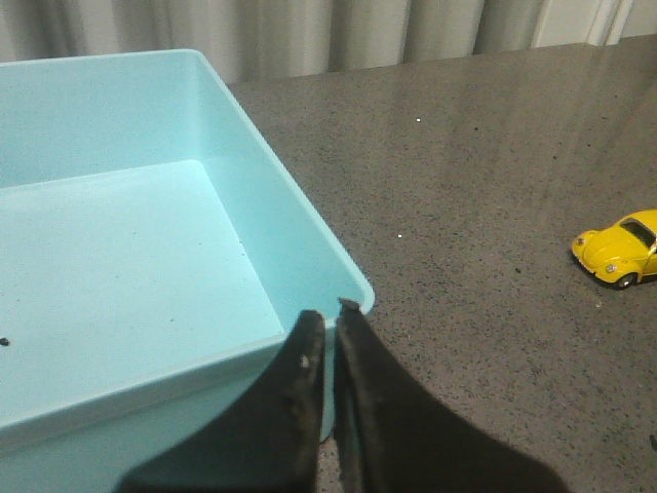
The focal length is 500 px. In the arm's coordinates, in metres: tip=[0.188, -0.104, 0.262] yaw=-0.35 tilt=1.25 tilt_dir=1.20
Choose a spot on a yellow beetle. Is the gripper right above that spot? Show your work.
Yellow beetle: at (617, 254)
Spot straight below the gripper: below the picture
Error right in the picture: about 0.226 m
Error up in the picture: about 0.208 m
Picture right, in the arm's axes = (cos(yaw), sin(yaw)) = (cos(-0.35), sin(-0.35)) = (0.939, -0.343)
Picture up, in the arm's axes = (-sin(yaw), cos(yaw)) = (0.343, 0.939)
Move = error right * picture right + error up * picture up = 0.226 * (0.939, -0.343) + 0.208 * (0.343, 0.939) = (0.284, 0.118) m
Target = tip + move = (0.188, -0.104) + (0.284, 0.118) = (0.472, 0.014) m
Distance to move = sqrt(0.284^2 + 0.118^2) = 0.308 m
Lined up (within 0.02 m)? 0.308 >= 0.02, so no
